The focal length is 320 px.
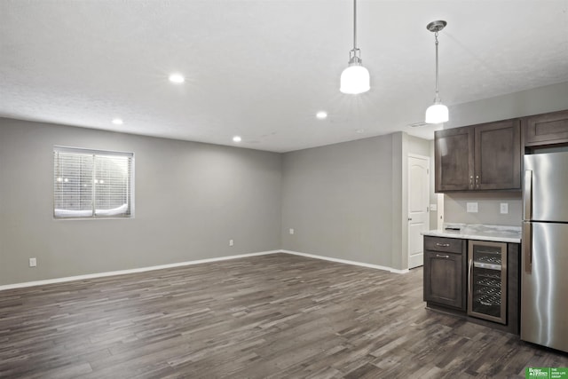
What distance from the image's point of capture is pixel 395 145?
19.4 feet

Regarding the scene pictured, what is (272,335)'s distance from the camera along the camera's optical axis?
316 centimetres

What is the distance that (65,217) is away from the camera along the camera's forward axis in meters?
5.38

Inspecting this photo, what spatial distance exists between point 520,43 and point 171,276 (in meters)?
5.53

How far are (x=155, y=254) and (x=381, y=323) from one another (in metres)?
4.47

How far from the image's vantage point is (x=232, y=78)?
3299mm

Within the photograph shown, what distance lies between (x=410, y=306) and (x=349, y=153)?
11.6 feet

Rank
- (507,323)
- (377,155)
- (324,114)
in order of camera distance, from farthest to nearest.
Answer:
1. (377,155)
2. (324,114)
3. (507,323)

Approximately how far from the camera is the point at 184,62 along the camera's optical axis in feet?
9.55

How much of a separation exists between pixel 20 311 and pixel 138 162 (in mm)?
2986

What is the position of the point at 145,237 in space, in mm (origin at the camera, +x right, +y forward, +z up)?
(-2622, 6090, -905)

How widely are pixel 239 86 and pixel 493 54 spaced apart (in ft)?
7.92

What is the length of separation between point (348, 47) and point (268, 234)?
593 cm

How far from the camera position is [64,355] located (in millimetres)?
2750

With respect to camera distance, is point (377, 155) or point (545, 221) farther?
point (377, 155)

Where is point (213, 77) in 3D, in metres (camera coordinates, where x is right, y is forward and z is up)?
(-0.72, 3.28, 1.14)

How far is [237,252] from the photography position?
7418 millimetres

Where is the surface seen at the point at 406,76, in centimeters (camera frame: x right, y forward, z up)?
(123, 325, 114)

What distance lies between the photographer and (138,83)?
3436 millimetres

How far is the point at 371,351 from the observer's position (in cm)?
283

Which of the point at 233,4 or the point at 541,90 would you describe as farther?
the point at 541,90

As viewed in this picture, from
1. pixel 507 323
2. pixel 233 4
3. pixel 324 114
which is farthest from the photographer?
pixel 324 114
